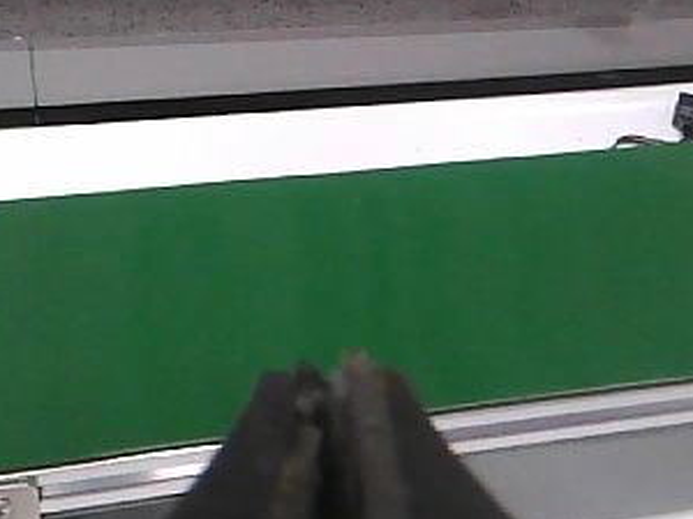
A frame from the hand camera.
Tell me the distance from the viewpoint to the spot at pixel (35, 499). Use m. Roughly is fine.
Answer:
Estimated at 0.36 meters.
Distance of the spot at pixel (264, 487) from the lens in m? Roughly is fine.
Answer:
Approximately 0.09 meters.
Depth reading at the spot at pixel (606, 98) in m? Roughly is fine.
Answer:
Estimated at 0.71 meters.
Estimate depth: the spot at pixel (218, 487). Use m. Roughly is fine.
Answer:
Approximately 0.09 meters.
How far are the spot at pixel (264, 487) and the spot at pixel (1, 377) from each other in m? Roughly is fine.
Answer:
About 0.32 meters, straight-line.
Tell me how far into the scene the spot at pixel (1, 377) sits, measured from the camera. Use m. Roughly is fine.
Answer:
About 0.39 meters.
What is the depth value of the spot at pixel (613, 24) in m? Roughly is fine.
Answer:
0.71 meters or so.
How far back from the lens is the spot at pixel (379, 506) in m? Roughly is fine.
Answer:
I'd estimate 0.09 meters.
